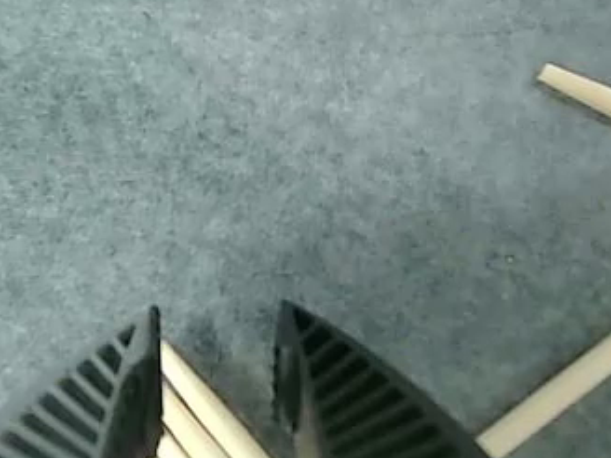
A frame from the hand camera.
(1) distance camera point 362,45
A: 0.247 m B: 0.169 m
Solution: B
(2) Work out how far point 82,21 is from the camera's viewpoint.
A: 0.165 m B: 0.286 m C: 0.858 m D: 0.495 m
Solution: A
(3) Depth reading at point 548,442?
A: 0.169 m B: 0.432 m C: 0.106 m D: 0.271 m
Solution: A
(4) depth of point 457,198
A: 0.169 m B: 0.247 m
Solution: A
